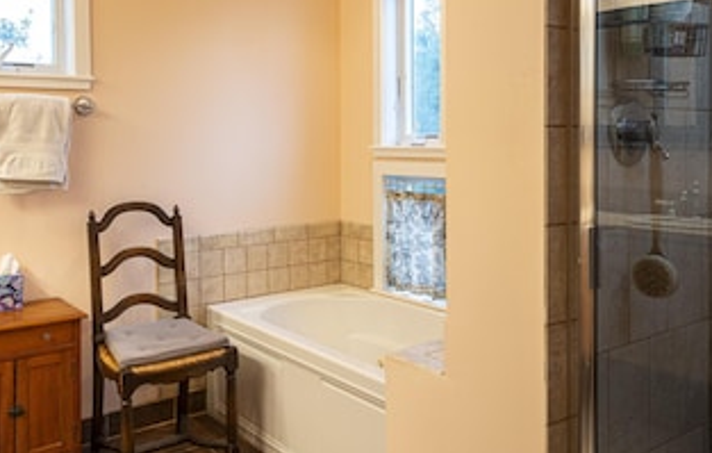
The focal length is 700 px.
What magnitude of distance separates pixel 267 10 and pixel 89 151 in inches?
44.2

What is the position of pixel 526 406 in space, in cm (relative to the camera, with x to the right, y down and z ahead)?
(36, 38, 160)

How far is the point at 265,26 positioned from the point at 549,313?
231 cm

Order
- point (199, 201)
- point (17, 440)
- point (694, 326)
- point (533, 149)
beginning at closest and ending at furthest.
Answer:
point (533, 149), point (694, 326), point (17, 440), point (199, 201)

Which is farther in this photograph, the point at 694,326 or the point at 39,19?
the point at 39,19

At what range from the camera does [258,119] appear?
11.1 feet

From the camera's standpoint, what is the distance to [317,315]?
3.43 metres

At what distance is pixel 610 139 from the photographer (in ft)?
5.23

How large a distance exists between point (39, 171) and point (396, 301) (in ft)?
5.64

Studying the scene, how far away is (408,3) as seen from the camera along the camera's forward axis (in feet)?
11.1

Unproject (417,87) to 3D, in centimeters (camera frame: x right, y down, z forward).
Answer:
(29, -69, 342)

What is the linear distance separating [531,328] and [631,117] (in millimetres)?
535

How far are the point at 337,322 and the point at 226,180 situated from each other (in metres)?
0.87

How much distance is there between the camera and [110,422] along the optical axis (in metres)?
3.04

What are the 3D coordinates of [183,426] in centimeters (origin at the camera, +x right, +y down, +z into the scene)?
(-73, 83, 297)

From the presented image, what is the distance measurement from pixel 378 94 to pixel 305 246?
86 centimetres

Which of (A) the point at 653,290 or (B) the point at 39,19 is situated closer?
(A) the point at 653,290

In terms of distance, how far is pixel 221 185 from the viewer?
3.29m

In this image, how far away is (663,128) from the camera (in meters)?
1.68

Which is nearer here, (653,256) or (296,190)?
(653,256)

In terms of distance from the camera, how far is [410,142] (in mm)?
3454

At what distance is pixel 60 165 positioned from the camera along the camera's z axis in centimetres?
262

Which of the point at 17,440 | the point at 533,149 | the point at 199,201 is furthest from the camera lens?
the point at 199,201
